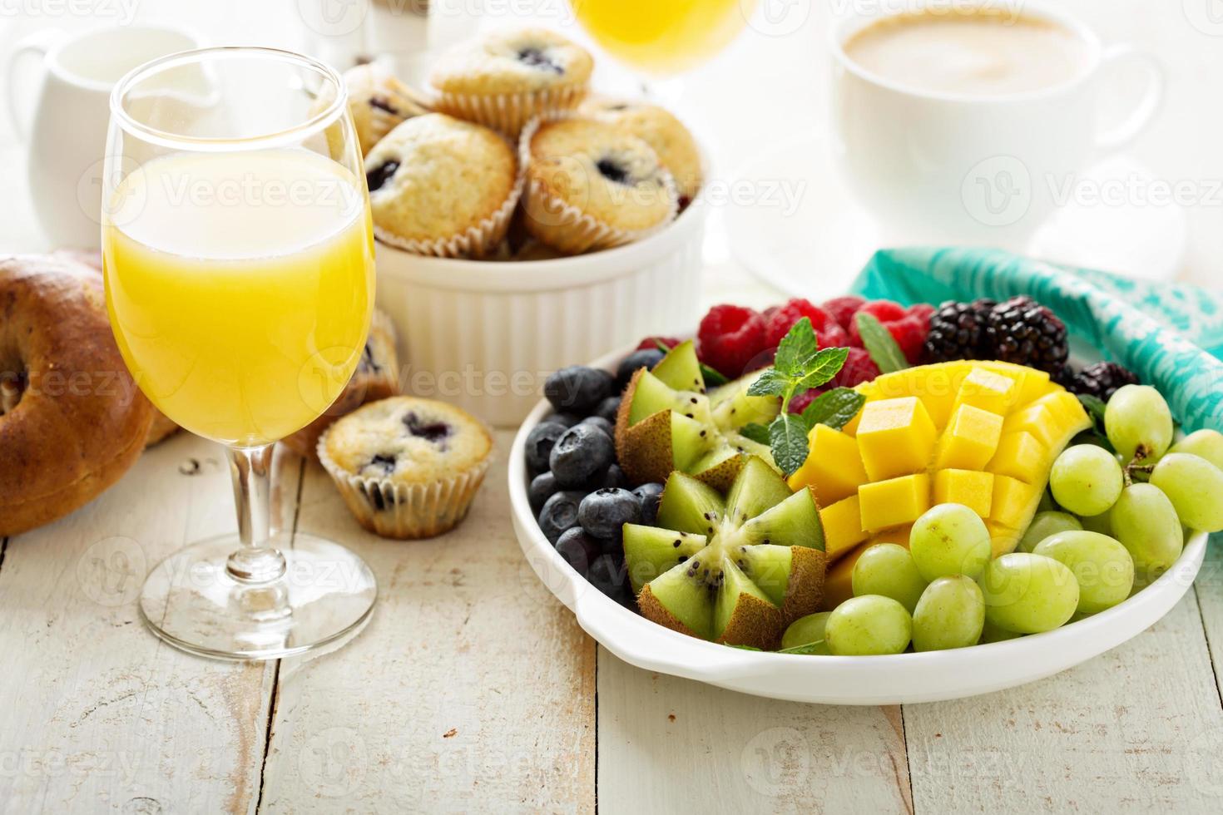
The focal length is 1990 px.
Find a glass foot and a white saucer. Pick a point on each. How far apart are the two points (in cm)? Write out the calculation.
Glass foot: at (254, 606), depth: about 62.8 cm
White saucer: at (851, 234), depth: about 82.6 cm
Gap across the image: about 25.2 cm
Depth gap = 82.6 - 62.8 = 19.8 cm
Straight-line distance = sqrt(gap across the image^2 + depth gap^2) = sqrt(25.2^2 + 19.8^2) = 32.0 cm
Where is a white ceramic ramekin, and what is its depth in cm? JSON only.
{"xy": [533, 313], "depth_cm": 72.4}
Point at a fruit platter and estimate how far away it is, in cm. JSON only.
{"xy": [861, 502], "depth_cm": 59.1}
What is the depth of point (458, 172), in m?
0.699
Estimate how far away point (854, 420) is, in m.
0.616
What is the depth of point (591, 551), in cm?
60.5
